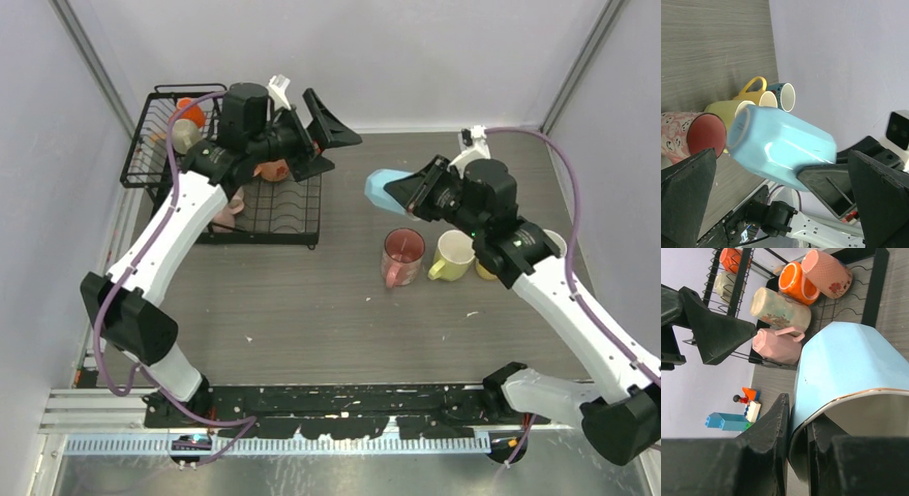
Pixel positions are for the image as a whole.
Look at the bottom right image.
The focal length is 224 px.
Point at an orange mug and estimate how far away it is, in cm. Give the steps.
Position in the image: (795, 283)
Edges: (784, 268), (809, 304)
Size in the image = sqrt((809 - 784)**2 + (304 - 268)**2) = 44 px
True size ~ 11.3 cm
Depth = focal length * true size / size in the image = 224 * 11.3 / 44 = 57.5 cm
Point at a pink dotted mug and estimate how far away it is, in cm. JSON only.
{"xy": [827, 271], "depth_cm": 47.7}
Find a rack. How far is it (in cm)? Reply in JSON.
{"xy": [873, 294], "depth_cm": 43.7}
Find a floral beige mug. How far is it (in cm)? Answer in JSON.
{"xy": [780, 307], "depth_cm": 53.9}
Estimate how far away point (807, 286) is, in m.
0.56
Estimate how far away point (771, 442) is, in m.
0.07
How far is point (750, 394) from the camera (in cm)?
73.1
